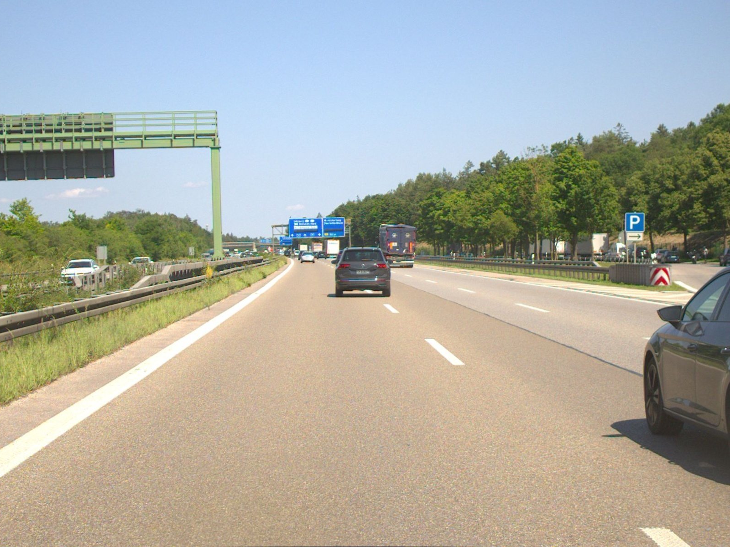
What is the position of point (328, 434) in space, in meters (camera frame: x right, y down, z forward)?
(-0.31, 1.38, 13.49)

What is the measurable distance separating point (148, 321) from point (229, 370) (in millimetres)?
8378

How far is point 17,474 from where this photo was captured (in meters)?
11.1

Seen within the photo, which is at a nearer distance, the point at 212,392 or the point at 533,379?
the point at 212,392

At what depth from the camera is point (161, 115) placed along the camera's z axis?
259 feet

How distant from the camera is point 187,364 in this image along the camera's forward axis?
21811 mm

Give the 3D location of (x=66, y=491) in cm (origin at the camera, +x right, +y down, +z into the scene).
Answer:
(-197, 143, 1028)

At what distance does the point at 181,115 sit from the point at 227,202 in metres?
4.98

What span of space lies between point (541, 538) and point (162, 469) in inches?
139

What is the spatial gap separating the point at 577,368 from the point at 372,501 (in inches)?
457

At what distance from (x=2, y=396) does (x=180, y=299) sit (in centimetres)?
2267

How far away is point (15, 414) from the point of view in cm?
1487

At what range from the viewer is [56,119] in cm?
7972

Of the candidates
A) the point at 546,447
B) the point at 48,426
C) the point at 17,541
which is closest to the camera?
the point at 17,541

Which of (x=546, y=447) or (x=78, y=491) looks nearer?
(x=78, y=491)

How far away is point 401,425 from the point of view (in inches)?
561

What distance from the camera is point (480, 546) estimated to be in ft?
27.6

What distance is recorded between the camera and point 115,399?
16.6 meters

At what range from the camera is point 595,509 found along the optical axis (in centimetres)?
962

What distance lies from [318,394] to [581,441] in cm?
495

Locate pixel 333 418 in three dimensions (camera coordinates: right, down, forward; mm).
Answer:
(-295, 1367, 14824)

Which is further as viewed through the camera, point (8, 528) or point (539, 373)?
point (539, 373)

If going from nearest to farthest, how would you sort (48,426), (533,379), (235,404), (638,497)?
(638,497) → (48,426) → (235,404) → (533,379)
